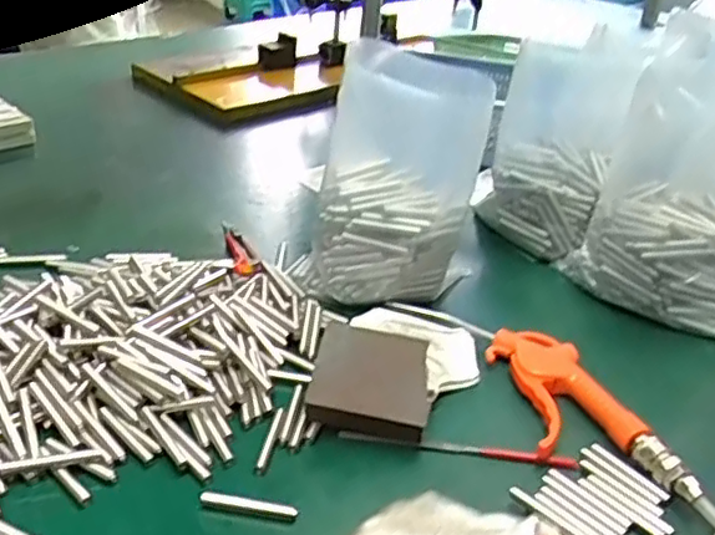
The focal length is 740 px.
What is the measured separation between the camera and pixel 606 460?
19.78 inches

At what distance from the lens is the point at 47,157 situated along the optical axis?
0.999 meters

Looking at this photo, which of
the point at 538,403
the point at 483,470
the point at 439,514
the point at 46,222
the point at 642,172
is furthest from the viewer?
the point at 46,222

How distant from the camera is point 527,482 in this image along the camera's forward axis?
483 millimetres

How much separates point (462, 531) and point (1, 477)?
0.308 metres

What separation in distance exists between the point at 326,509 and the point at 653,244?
35.8cm

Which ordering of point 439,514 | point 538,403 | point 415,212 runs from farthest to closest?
point 415,212
point 538,403
point 439,514

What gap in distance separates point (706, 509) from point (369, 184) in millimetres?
357

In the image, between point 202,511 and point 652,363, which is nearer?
point 202,511

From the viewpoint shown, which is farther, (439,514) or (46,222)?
(46,222)

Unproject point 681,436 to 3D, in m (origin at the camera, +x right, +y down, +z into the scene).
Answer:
(0.289, 0.150, 0.663)

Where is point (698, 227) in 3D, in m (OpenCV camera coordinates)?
(0.306, -0.036, 0.668)

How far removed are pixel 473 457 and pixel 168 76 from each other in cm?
89.0

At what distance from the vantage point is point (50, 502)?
0.444m

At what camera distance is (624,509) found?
1.524ft

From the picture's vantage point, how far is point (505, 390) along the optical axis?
0.580 meters

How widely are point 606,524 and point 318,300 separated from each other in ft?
1.017

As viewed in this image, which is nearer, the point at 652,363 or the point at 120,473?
the point at 120,473

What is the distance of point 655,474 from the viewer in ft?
1.598

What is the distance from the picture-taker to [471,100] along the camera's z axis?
1.997 ft

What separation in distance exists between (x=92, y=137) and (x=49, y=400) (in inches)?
26.50

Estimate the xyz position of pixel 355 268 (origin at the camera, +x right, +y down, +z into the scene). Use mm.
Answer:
(-2, 1, 639)

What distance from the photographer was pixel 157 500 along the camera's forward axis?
0.453 metres
